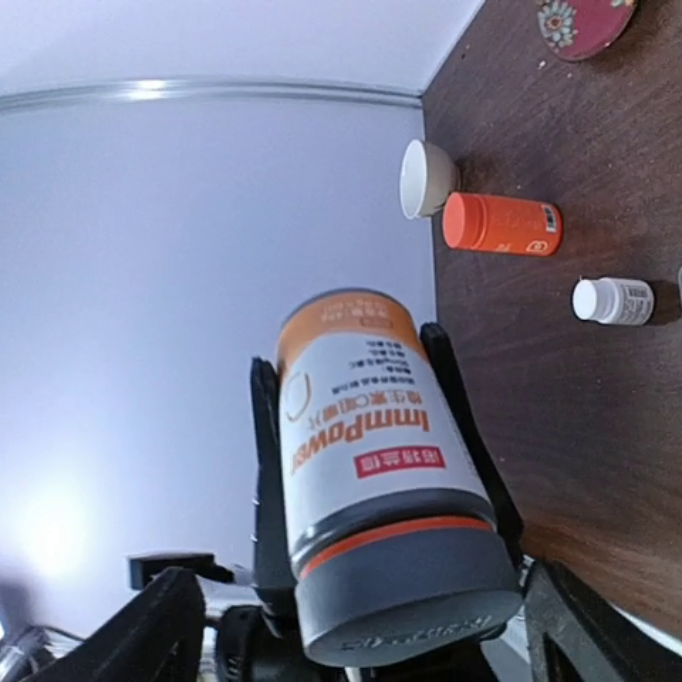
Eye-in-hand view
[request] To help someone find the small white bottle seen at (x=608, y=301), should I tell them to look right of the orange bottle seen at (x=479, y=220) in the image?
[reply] Yes
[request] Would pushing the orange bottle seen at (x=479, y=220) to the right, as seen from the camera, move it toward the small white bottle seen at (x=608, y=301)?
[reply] Yes
